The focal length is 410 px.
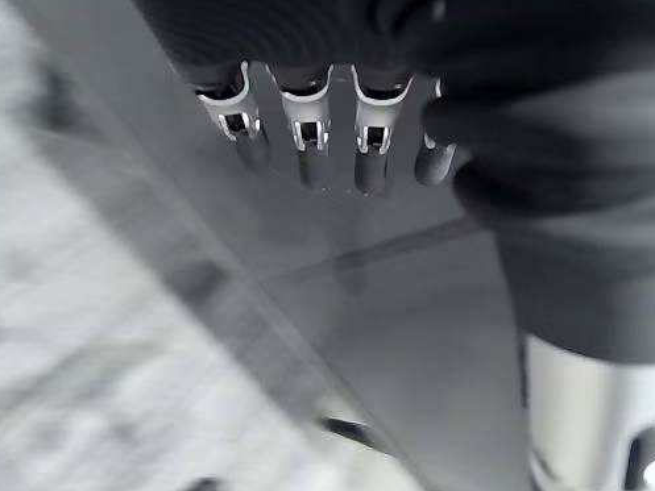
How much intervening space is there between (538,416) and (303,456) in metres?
0.761

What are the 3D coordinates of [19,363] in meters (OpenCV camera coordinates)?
(-0.409, 0.158, 0.574)

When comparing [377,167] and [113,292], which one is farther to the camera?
[113,292]

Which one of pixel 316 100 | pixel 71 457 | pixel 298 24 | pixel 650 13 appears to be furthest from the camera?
pixel 71 457

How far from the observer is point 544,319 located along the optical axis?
92 mm

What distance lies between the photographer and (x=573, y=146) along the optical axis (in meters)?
0.065

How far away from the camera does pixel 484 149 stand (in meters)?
0.078

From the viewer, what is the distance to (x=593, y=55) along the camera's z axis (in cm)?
5.6

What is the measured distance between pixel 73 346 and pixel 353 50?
67.4 cm

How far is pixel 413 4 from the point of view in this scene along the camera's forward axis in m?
0.064

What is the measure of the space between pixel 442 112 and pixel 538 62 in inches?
0.85

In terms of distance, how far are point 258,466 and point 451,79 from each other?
2.588 ft

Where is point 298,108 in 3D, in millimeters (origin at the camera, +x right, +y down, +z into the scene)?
(-10, -47, 142)

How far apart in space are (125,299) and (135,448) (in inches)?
8.62

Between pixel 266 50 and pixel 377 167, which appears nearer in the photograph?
pixel 266 50

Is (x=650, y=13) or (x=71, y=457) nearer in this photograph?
(x=650, y=13)

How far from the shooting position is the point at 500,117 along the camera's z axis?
0.069 meters

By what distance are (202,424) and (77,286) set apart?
291 millimetres

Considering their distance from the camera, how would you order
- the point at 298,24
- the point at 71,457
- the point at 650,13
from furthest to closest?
the point at 71,457, the point at 298,24, the point at 650,13

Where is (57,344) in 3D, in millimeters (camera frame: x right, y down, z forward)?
(-378, 139, 603)

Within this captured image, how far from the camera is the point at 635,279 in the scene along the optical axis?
2.89 inches

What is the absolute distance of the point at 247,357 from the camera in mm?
758

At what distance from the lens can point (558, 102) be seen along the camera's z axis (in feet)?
0.203
